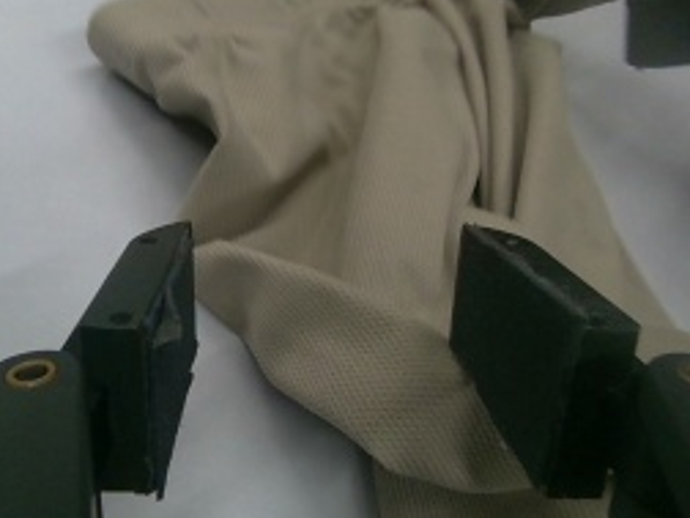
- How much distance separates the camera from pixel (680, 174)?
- The camera is 0.292 metres from pixel (680, 174).
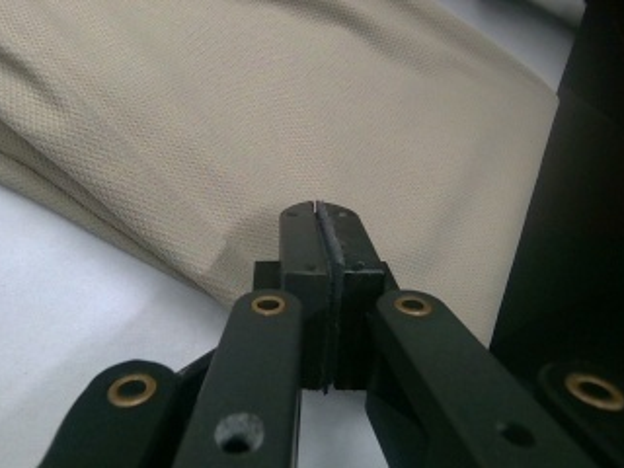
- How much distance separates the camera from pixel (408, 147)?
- The camera is 0.155 metres from pixel (408, 147).
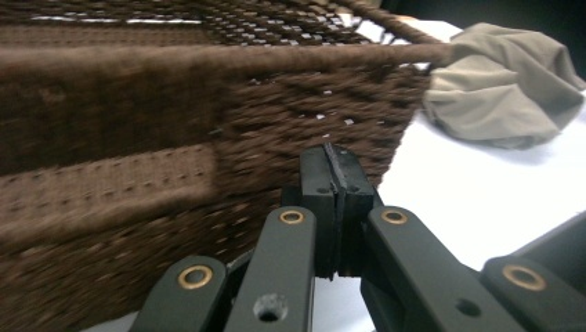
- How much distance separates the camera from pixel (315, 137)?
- The camera is 0.099 metres from pixel (315, 137).
